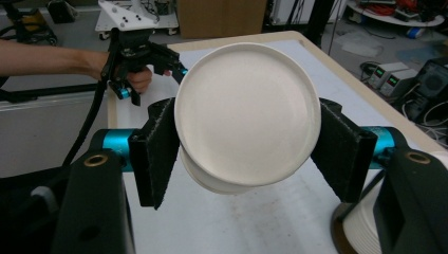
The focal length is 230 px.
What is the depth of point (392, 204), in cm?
6.7
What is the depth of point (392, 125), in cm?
44.9
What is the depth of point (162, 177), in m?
0.087
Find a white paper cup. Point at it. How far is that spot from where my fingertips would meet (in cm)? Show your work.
Where the fingertips would meet: at (242, 140), depth ≈ 11.2 cm
White paper cup: at (247, 105), depth ≈ 9.7 cm
Forward = object depth - fingertip depth = 9.7 - 11.2 = -1.5 cm
Right of the fingertips ≈ 0.1 cm
Down from the fingertips ≈ -1.6 cm
Distance = √(forward² + right² + down²) = √((-1.5)² + 0.1² + (-1.6)²) = 2.2 cm
